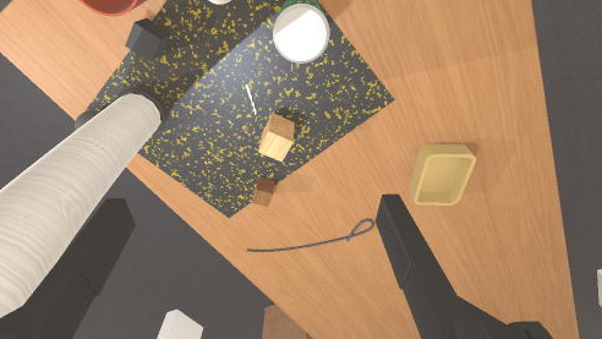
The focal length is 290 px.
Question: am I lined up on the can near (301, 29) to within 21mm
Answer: no

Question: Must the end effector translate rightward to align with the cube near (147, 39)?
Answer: no

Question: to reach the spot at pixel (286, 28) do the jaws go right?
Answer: yes

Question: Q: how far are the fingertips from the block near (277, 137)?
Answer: around 359mm

